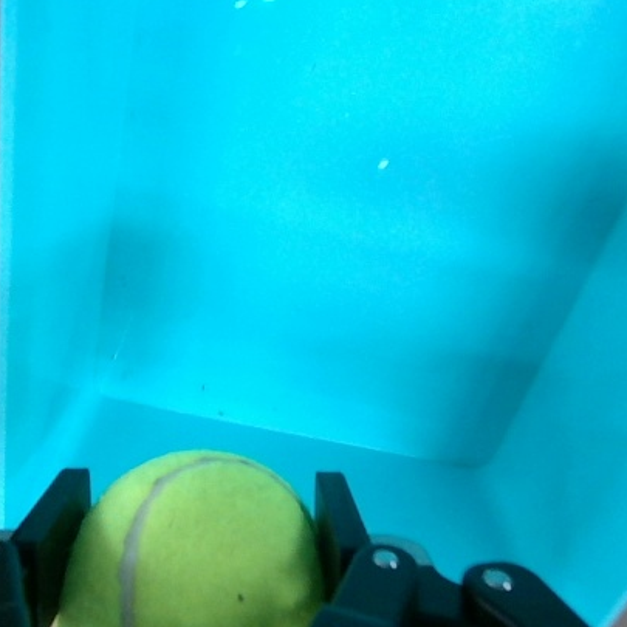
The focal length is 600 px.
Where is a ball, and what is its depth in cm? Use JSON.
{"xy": [195, 550], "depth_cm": 12.7}
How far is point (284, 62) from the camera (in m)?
0.245
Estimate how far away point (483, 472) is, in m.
0.327
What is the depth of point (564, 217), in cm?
27.2
